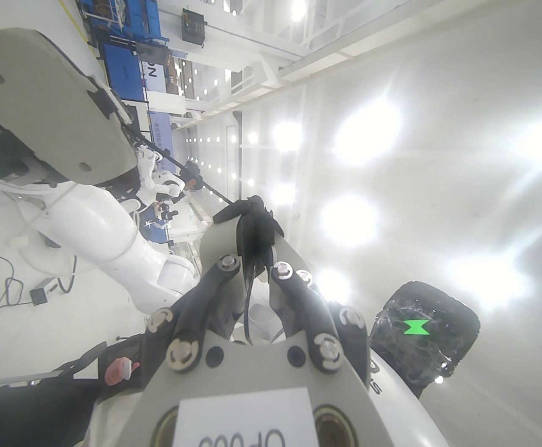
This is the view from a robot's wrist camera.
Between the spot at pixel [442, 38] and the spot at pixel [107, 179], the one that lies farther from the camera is the spot at pixel [442, 38].
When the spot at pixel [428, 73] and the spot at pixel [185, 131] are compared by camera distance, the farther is the spot at pixel [185, 131].
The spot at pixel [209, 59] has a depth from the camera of 5.12 m.
